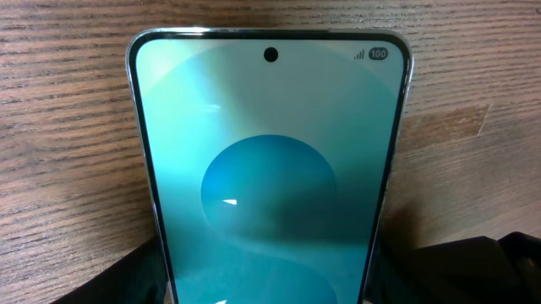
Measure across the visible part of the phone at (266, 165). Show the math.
Real size ≈ 6.7 cm
Opposite edges: (145, 165), (390, 165)
Size in pixels = 390 - 145 = 245 px
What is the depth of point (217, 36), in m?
0.063
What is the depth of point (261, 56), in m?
0.065
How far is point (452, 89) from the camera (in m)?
0.125
